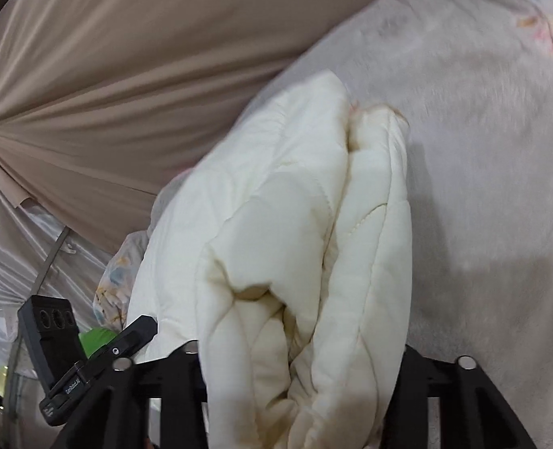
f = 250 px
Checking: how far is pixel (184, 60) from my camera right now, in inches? about 17.0 inches
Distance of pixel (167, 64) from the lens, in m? about 0.432 meters
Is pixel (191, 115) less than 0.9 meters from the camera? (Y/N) Y
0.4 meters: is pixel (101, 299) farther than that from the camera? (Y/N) Y
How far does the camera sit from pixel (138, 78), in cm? about 44.4 centimeters
